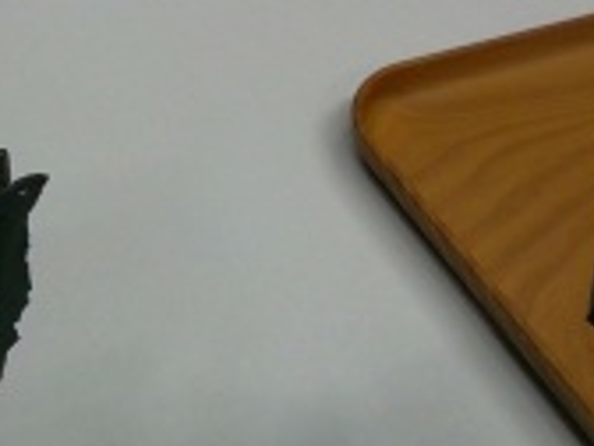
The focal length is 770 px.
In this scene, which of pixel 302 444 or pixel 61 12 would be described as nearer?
pixel 302 444

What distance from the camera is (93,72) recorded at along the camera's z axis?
28.1 centimetres

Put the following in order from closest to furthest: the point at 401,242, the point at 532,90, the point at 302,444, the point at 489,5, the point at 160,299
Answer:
the point at 302,444, the point at 160,299, the point at 401,242, the point at 532,90, the point at 489,5

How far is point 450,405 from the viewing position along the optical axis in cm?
20.2

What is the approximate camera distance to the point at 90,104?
0.268 meters

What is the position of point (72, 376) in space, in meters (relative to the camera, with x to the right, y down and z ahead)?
(-0.058, 0.039, 0.196)

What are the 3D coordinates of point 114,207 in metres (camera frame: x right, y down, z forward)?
(-0.057, -0.005, 0.236)

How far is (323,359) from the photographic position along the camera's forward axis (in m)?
0.207

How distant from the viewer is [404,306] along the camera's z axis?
8.76 inches

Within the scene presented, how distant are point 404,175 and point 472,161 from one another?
0.026 meters

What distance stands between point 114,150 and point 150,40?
0.065 meters

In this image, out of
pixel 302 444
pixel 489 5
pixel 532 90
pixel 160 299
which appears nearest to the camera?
pixel 302 444

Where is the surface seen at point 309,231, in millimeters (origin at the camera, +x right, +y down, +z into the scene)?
(3, 2, 237)

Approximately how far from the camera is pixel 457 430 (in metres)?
0.197

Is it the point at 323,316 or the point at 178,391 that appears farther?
the point at 323,316

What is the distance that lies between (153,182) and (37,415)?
0.282ft

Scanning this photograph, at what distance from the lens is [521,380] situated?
210 mm

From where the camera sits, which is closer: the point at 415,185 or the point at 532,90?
the point at 415,185

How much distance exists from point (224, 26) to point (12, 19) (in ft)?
0.284

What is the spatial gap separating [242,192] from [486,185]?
0.079 m

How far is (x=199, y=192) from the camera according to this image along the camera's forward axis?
0.245 metres

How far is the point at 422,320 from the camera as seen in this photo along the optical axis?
21.9cm

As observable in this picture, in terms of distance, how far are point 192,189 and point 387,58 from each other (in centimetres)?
10.6
